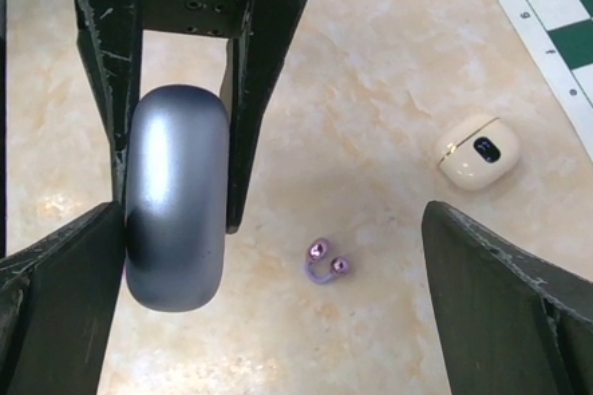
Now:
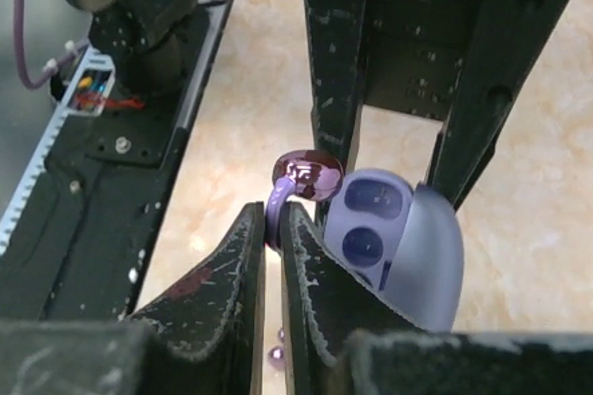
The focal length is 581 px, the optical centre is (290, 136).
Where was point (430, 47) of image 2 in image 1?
moved
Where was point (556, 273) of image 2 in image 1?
[396, 34]
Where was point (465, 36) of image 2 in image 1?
moved
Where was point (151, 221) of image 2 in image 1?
out of view
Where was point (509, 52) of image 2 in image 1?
moved
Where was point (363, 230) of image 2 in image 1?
moved
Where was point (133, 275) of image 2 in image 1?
out of view
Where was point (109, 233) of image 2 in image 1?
out of view
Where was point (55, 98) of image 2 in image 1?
out of view
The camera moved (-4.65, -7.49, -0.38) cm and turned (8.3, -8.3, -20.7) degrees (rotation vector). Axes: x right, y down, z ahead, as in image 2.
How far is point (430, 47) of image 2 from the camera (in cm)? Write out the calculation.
In image 1: it moved, so can't triangulate
Estimated depth ≈ 20.1 cm
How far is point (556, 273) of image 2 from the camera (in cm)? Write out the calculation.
In image 1: (396, 34)
Lens distortion: small
Without the rotation = (396, 34) rotated by (-8.3, 8.3, 20.7) degrees = (498, 176)
Parallax in y = 176 - 273 = -97 px
Pixels from centre = 176 - 136 = 40 px
Depth = (focal length × move down - pixels from centre × move ahead) / parallax = (581 × (-7.49) - 40 × (-0.38)) / (-97) = (-4351.69 - (-15.2)) / (-97) = -4336.49 / (-97) = 44.7 cm
